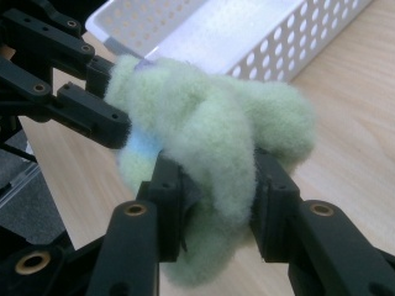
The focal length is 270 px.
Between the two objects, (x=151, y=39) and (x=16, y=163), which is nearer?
(x=151, y=39)

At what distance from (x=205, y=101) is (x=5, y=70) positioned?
10.0 centimetres

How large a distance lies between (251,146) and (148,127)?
0.04m

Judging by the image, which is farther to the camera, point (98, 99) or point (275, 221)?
point (98, 99)

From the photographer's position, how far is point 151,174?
94 millimetres

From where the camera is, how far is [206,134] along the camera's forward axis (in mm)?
75

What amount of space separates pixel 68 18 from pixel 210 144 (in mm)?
144

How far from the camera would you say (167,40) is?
0.37 metres

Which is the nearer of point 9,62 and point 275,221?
point 275,221

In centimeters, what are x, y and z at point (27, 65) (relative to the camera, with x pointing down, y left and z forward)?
(-5.3, 11.0, 16.9)

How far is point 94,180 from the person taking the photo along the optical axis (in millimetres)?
285

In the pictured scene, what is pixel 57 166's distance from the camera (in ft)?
1.04

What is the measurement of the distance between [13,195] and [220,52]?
147.3cm

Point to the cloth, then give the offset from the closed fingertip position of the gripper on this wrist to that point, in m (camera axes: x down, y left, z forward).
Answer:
(216, 134), offset (-0.010, -0.001, -0.039)

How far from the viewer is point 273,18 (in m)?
0.32

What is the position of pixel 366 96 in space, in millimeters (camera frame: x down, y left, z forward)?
(-43, -141, 230)

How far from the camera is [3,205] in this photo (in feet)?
4.39

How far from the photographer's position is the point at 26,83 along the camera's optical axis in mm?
119
